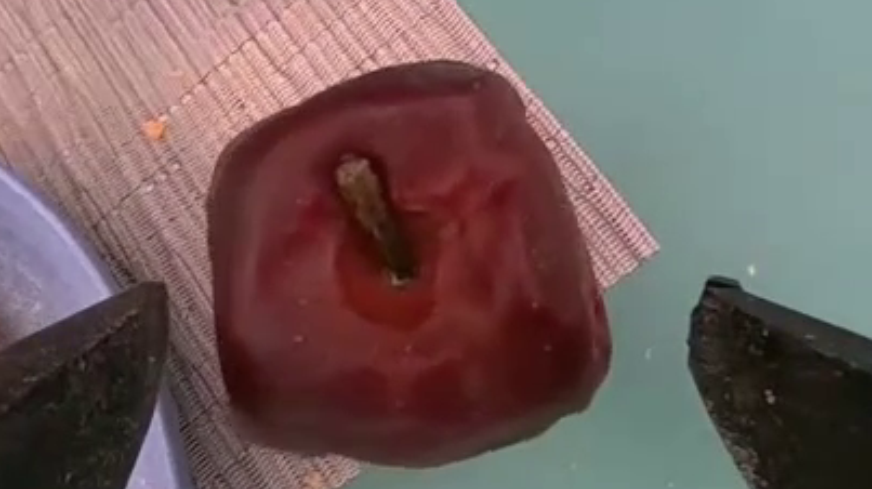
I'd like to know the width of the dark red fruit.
Somewhere near 4.9 cm.
